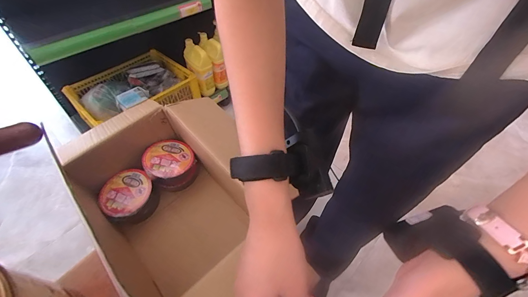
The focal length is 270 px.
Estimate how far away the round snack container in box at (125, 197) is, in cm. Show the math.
Edge pixels: (97, 196), (160, 196)
Actual size ≈ 11.9 cm
Size in pixels = 160 − 97 = 63 px
Distance from the camera = focal length × actual size / size in pixels = 270 × 11.9 / 63 = 51.0 cm
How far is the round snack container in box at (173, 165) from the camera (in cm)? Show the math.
Edge pixels: (141, 164), (198, 164)
Actual size ≈ 11.5 cm
Size in pixels = 198 − 141 = 57 px
Distance from the camera = focal length × actual size / size in pixels = 270 × 11.5 / 57 = 54.5 cm
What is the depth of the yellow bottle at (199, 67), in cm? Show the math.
Edge pixels: (186, 38), (214, 93)
Actual size ≈ 26.3 cm
Size in pixels = √((214 − 186)² + (93 − 38)²) = 62 px
Distance from the camera = focal length × actual size / size in pixels = 270 × 26.3 / 62 = 114.5 cm
